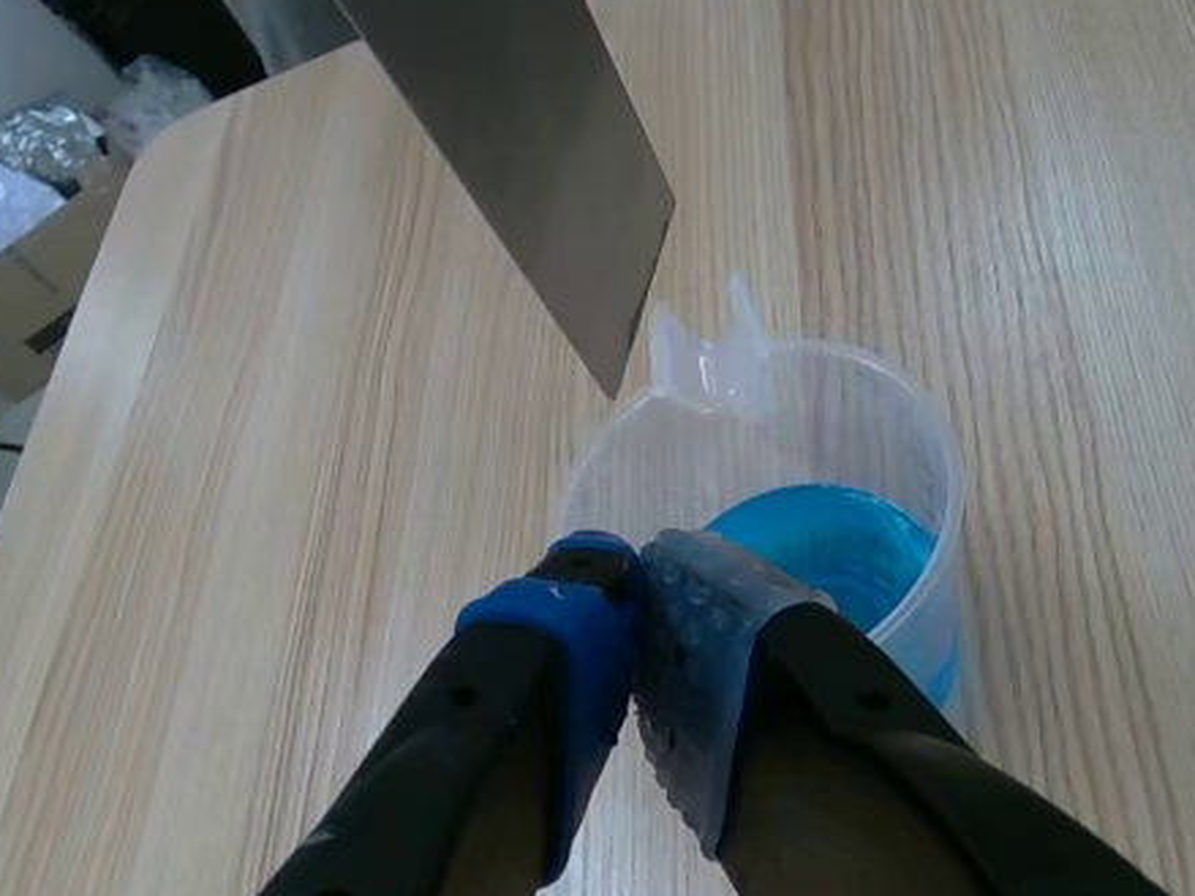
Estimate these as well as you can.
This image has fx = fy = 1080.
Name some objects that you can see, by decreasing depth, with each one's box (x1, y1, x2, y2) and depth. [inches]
clear plastic bag: [106, 57, 212, 161], 81.6 in
blue liquid: [708, 485, 958, 705], 11.1 in
clear plastic cup: [561, 278, 966, 714], 11.1 in

